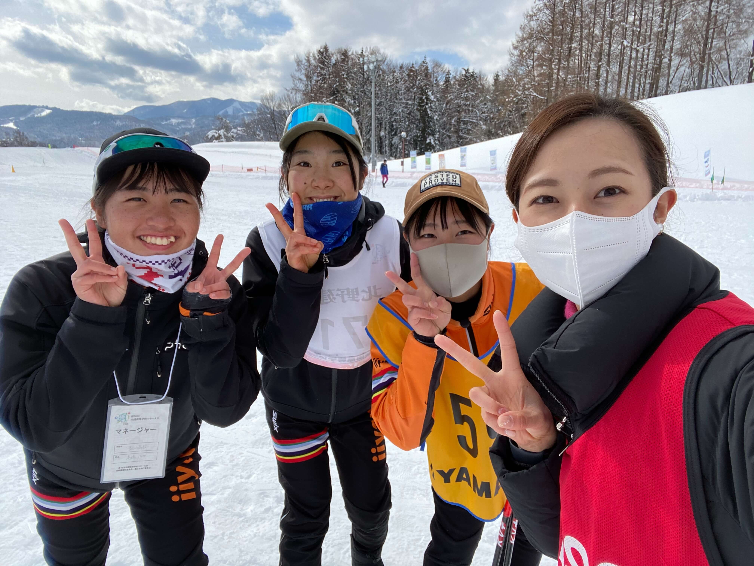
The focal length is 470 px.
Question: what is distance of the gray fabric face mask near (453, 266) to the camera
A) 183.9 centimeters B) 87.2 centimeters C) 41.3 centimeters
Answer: B)

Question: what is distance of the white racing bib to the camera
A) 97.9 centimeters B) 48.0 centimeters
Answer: A)

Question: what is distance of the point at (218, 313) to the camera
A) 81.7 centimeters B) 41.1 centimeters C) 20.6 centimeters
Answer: A)

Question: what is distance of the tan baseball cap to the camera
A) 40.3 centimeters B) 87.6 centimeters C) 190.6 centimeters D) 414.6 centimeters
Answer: B)

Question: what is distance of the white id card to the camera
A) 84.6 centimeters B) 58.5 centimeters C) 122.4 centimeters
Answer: A)

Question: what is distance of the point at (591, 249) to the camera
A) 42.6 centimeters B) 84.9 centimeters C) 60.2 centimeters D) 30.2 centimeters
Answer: C)

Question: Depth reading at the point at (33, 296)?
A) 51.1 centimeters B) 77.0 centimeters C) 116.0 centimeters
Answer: B)

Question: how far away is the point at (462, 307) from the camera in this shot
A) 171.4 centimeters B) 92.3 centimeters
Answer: B)

